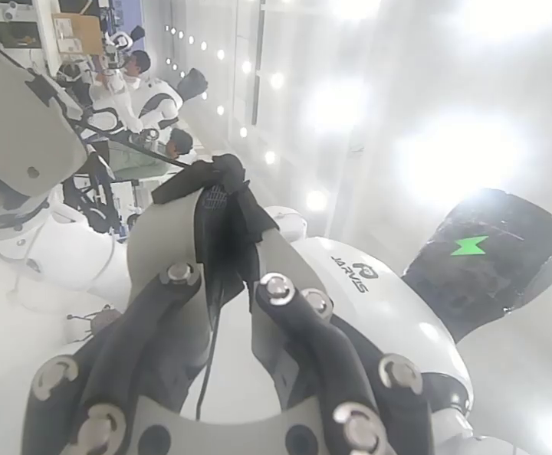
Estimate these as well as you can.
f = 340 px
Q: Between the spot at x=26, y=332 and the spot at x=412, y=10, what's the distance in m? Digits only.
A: 3.2
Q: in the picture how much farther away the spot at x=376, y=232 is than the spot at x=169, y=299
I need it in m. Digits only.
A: 3.7
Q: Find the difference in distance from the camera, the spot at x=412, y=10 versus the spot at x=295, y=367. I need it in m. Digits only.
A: 2.5
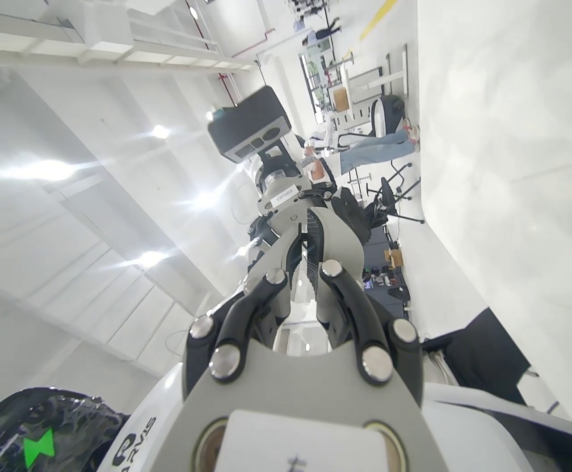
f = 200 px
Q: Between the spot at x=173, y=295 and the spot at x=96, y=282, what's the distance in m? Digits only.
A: 1.2
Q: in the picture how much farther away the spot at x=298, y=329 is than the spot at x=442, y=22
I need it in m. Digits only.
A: 5.0
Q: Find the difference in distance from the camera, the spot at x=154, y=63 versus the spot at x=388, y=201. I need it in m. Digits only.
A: 1.8
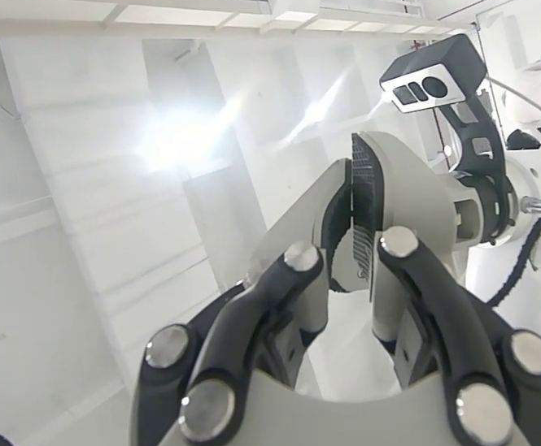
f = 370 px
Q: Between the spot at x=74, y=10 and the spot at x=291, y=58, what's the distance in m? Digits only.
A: 3.0
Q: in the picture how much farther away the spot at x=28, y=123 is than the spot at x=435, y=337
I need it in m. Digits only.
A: 4.5
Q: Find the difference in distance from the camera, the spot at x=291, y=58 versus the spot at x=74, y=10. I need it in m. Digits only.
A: 1.7
